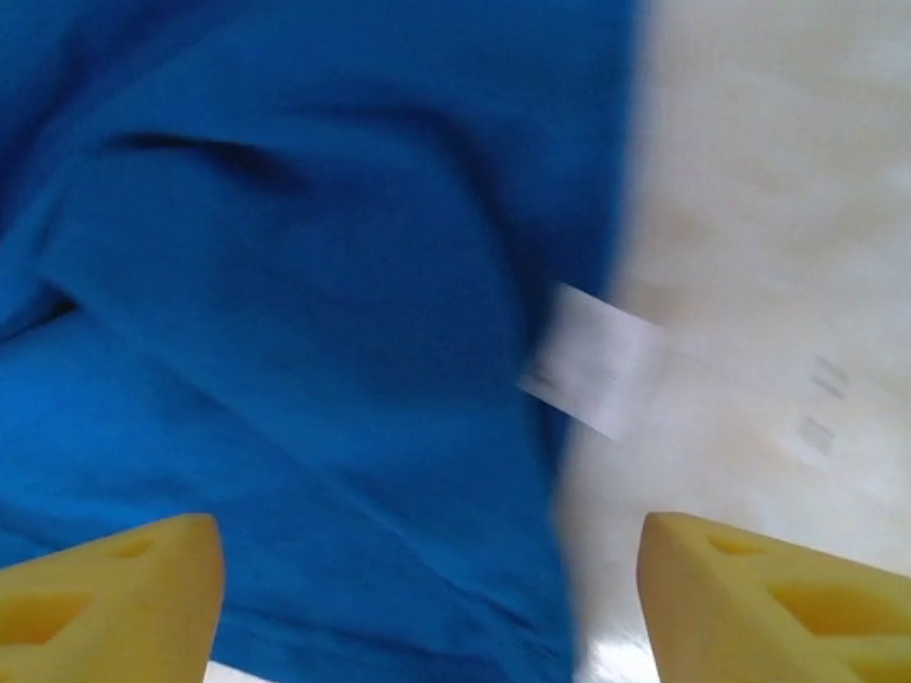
Operator: If the gripper fingers can only open to 47 millimeters, is the white care label narrow enough to fit between them? True or false?
Robot: true
Operator: Is the t-shirt near (259, 257) to the left or right of the white care label in the image?
Robot: left
Operator: To bring the white care label over to the t-shirt near (259, 257), does the robot need to move it down or up in the image?
Robot: up
